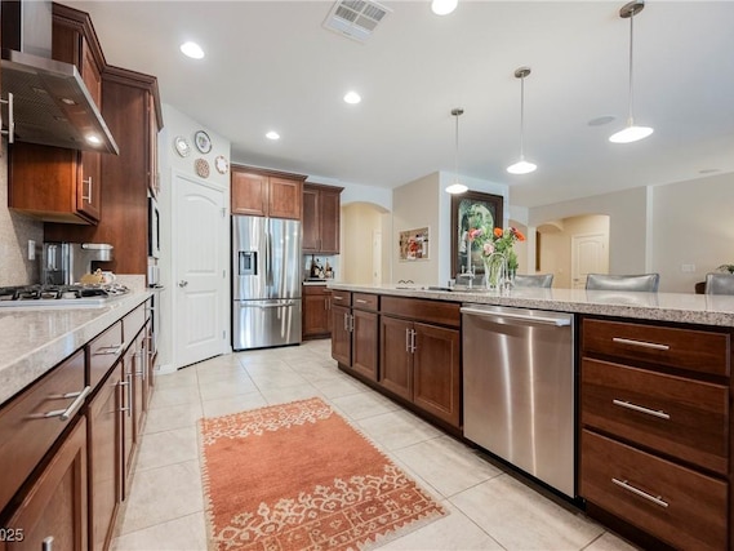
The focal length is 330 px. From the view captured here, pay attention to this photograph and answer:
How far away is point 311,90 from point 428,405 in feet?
9.34

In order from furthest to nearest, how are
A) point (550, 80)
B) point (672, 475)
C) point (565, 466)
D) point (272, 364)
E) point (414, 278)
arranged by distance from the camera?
point (414, 278) → point (272, 364) → point (550, 80) → point (565, 466) → point (672, 475)

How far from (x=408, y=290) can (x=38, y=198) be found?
2.25 m

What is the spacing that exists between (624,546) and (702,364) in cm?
78

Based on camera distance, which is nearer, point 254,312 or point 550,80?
point 550,80

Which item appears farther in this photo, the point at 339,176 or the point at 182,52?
the point at 339,176

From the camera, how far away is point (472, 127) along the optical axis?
3.83 meters

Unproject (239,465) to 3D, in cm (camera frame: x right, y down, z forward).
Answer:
(-69, 102, 179)

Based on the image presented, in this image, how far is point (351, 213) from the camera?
25.8ft

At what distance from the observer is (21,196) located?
1.77 meters

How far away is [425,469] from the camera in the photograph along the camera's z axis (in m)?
1.77

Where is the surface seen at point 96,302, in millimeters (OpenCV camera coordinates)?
(-1037, 104, 1268)

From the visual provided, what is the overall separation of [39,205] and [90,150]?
1.38 feet

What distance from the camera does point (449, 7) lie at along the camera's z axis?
1.98 meters

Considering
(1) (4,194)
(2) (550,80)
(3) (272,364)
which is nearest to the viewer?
(1) (4,194)

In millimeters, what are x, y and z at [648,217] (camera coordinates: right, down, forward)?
(5200, -1074, 6227)

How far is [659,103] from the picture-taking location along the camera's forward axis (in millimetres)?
3270

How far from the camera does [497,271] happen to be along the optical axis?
2.35m

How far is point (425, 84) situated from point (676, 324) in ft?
8.71

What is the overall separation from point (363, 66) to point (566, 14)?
56.1 inches

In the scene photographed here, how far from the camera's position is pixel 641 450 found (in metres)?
1.22

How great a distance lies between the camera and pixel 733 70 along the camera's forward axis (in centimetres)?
274

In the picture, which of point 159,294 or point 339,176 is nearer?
point 159,294
